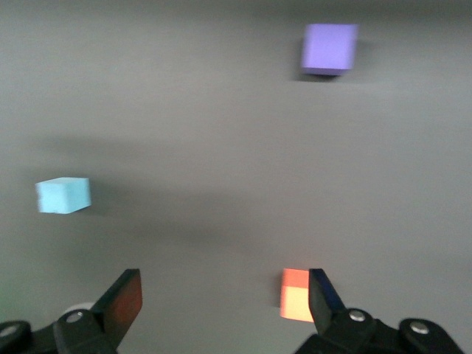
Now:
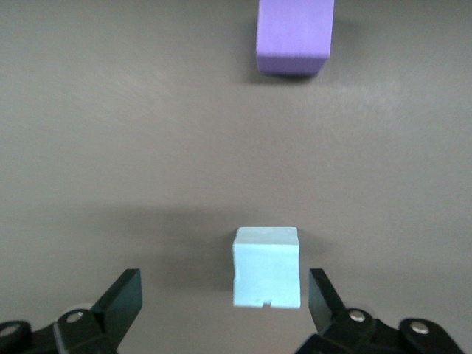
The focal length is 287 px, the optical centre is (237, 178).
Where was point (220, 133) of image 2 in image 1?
[275, 112]
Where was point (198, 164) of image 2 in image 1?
[260, 132]
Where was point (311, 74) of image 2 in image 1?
[336, 75]
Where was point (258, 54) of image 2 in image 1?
[302, 65]
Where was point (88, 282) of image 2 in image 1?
[185, 205]
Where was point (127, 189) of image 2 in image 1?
[214, 147]
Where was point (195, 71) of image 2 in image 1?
[260, 71]
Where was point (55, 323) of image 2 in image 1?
on the gripper
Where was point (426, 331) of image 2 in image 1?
on the gripper
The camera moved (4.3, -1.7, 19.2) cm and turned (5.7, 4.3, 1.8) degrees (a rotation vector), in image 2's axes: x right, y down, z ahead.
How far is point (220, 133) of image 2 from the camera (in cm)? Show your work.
Match in image 1: (275, 112)
Lens distortion: small
With the camera's turn undone = (275, 112) rotated by (-5.7, -4.3, -1.8) degrees = (251, 141)
Parallax in x = 251 - 220 = 31 px
Pixels from centre = 251 - 237 = 14 px
Depth = (focal length * move right - pixels from centre * move ahead) / parallax = (287 * 4.3 - 14 * 19.2) / 31 = (1234.1 - 268.8) / 31 = 965.3 / 31 = 31.1 cm
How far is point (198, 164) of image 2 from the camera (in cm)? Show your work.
Match in image 1: (260, 132)
Lens distortion: small
With the camera's turn undone = (260, 132) rotated by (-5.7, -4.3, -1.8) degrees = (237, 161)
Parallax in x = 237 - 198 = 39 px
Pixels from centre = 237 - 237 = 0 px
Depth = (focal length * move right - pixels from centre * move ahead) / parallax = (287 * 4.3 - 0 * 19.2) / 39 = (1234.1 - 0) / 39 = 1234.1 / 39 = 31.6 cm
